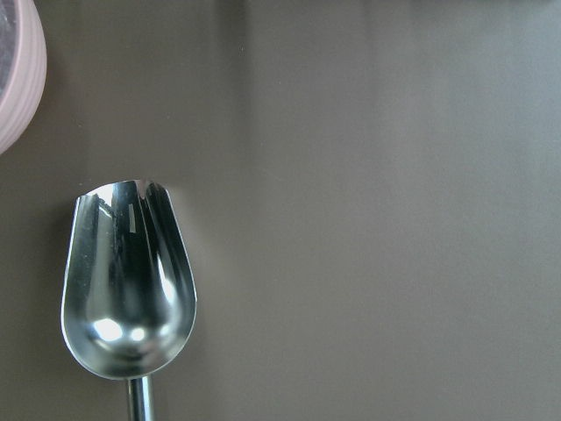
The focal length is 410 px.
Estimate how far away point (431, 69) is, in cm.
34.1
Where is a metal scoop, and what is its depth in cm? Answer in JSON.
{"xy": [126, 281], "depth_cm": 30.6}
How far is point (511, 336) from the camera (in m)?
0.346
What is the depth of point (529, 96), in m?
0.346
